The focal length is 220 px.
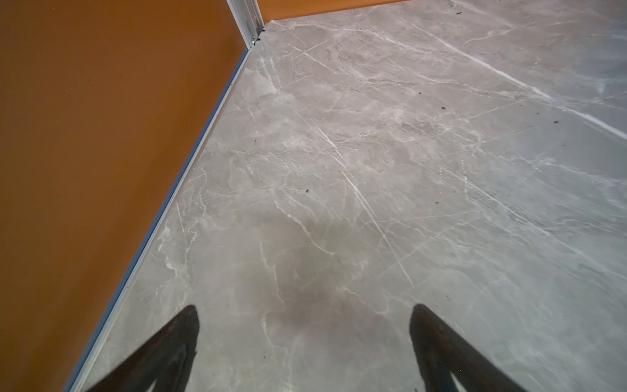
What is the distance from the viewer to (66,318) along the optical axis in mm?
223

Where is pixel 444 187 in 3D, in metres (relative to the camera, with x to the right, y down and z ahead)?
(0.127, -0.005, 0.205)

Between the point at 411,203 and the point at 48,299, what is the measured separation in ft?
1.184

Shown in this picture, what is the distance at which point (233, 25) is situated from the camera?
0.442 metres

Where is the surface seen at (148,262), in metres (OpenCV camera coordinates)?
(-0.179, 0.073, 0.245)

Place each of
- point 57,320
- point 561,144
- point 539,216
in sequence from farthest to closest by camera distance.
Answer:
point 57,320 → point 561,144 → point 539,216

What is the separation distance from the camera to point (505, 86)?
24.0cm

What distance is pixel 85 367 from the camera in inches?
8.27

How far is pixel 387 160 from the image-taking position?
0.763 ft

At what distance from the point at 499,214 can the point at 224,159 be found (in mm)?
298

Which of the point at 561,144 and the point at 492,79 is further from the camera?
the point at 492,79

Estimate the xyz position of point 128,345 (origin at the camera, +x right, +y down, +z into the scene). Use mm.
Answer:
(-171, 136, 208)

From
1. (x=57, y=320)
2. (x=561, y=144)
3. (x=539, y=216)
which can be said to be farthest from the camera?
(x=57, y=320)

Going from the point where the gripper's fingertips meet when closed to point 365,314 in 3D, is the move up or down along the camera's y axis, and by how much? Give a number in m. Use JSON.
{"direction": "down", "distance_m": 0.039}

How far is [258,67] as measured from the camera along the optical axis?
1.217ft

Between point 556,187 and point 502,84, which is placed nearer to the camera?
point 556,187

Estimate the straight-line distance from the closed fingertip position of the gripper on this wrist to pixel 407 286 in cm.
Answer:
11.6

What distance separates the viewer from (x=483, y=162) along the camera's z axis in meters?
0.207

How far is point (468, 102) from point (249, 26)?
0.441 meters

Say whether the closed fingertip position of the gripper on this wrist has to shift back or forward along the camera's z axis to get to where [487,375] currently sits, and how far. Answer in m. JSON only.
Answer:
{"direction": "back", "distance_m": 0.033}

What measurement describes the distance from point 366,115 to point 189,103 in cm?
27.9

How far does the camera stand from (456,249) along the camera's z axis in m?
0.180

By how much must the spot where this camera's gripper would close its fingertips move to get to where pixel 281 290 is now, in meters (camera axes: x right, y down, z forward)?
(-0.024, 0.031, 0.104)

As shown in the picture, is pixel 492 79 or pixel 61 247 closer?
pixel 61 247

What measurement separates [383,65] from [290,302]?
30.0 centimetres

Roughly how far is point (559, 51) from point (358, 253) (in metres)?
0.311

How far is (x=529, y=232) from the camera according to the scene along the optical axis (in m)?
0.173
